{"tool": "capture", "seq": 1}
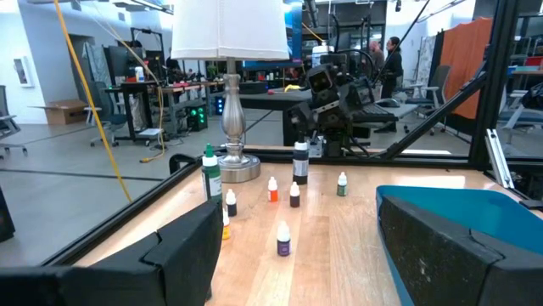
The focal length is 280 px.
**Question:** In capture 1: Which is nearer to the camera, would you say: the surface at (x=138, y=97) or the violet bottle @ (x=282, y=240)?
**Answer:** The violet bottle @ (x=282, y=240).

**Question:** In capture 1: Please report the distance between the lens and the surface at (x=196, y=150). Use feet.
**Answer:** 11.8 ft.

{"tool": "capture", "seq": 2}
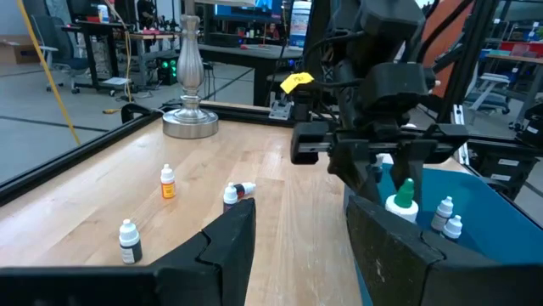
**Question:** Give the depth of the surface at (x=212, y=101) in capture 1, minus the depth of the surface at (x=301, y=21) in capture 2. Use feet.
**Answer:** 14.1 ft.

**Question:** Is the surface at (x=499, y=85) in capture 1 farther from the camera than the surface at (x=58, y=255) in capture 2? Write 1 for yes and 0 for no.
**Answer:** 1

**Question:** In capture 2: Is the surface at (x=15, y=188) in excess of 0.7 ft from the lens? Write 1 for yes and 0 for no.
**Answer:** 1

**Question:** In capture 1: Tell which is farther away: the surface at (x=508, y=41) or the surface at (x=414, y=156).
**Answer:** The surface at (x=414, y=156).

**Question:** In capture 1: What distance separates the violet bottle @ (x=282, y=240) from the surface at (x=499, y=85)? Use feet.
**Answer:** 2.1 ft.

